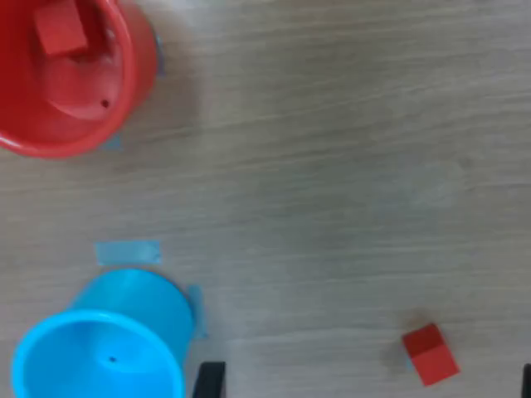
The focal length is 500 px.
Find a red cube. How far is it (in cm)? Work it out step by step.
Location: (434, 362)
Opposite edges: (412, 363), (446, 346)
Size in pixels = sqrt((446 - 412)**2 + (363 - 346)**2) = 38 px
True size ~ 2.5 cm
Distance = focal length * true size / size in pixels = 500 * 2.5 / 38 = 32.9 cm
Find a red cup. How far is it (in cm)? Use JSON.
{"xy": [65, 99], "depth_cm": 31.1}
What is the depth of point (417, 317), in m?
0.353
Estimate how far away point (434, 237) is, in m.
0.334
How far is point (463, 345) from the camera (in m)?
0.359
